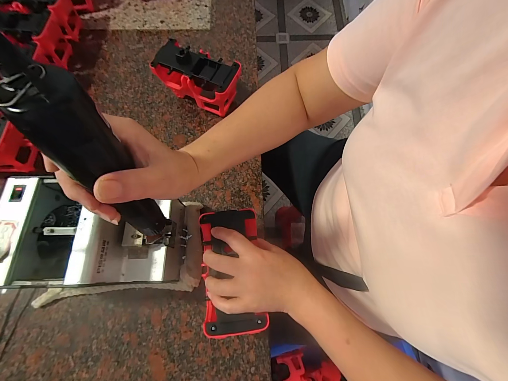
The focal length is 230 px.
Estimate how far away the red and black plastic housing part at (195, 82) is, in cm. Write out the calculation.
Edges: (153, 57), (236, 91)
Actual size ≈ 17.5 cm
Apparent size = sqrt((236 - 153)^2 + (91 - 57)^2) = 90 px
Distance from the camera = focal length * actual size / apparent size = 230 * 17.5 / 90 = 44.7 cm
